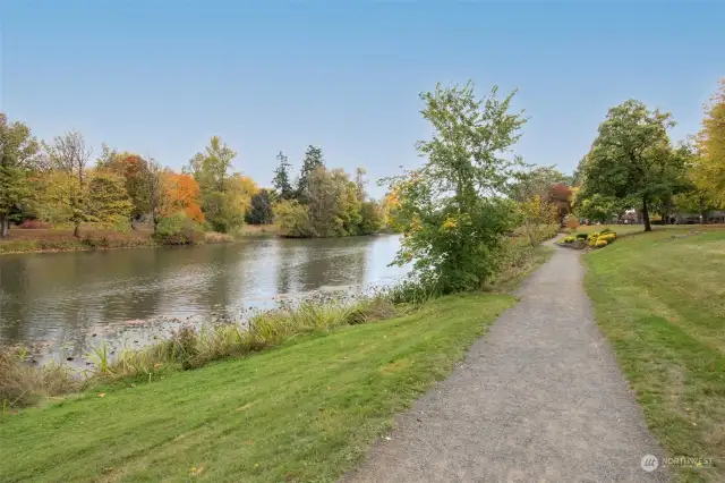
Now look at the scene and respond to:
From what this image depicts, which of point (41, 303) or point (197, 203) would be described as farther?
point (197, 203)

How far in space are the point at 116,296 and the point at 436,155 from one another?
16.2 m

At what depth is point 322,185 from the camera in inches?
3000

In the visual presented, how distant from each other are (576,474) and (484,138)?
498 inches

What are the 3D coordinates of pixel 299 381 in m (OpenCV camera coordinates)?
(-1.02, 2.27, 6.95)

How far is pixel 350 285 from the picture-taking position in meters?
23.4

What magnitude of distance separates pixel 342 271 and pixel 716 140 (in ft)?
69.2

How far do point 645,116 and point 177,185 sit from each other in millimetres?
50645

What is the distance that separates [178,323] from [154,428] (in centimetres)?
1027

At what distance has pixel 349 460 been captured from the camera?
422 centimetres

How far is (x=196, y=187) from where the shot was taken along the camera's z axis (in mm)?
58938

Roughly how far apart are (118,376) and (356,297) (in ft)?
34.7

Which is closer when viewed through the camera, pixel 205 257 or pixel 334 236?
pixel 205 257

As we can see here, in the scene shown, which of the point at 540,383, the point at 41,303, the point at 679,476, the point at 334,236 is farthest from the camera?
the point at 334,236

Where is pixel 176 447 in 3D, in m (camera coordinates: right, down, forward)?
(-2.23, 2.46, 5.11)

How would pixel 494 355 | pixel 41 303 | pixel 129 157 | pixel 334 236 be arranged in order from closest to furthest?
pixel 494 355
pixel 41 303
pixel 129 157
pixel 334 236

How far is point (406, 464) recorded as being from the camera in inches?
164

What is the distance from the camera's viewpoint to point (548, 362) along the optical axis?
7.25 m

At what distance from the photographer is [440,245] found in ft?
48.5

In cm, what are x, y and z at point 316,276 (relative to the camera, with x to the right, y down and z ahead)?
(-291, 219, 2711)

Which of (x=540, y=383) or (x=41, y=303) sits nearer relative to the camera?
(x=540, y=383)

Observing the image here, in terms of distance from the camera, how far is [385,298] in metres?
15.6

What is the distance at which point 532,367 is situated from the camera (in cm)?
699
